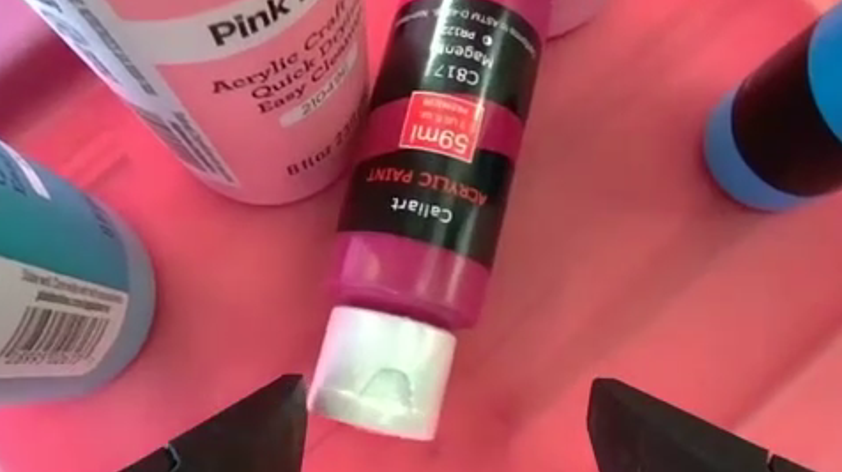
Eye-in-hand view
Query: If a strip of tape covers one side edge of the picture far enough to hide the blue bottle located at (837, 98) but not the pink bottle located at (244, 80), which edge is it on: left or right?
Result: Right
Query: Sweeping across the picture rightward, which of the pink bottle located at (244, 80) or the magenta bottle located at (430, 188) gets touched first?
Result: The pink bottle
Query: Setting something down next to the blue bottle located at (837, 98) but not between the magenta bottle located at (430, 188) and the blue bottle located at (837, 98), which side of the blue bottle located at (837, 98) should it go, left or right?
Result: Right
